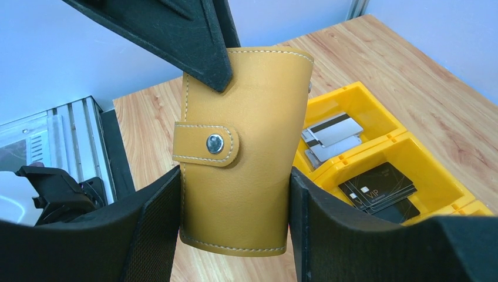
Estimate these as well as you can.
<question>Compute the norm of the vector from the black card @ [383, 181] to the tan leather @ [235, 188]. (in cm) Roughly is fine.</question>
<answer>Approx. 37 centimeters.</answer>
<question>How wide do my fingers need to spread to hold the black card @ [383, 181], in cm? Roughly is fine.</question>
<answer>Approx. 5 centimeters.</answer>
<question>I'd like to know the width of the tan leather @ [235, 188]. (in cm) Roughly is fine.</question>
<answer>Approx. 6 centimeters.</answer>
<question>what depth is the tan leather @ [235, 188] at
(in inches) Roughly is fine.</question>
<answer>Approx. 5 inches.</answer>
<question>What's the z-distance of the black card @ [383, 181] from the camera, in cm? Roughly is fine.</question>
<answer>Approx. 41 centimeters.</answer>
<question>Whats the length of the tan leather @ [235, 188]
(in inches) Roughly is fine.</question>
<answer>Approx. 4 inches.</answer>
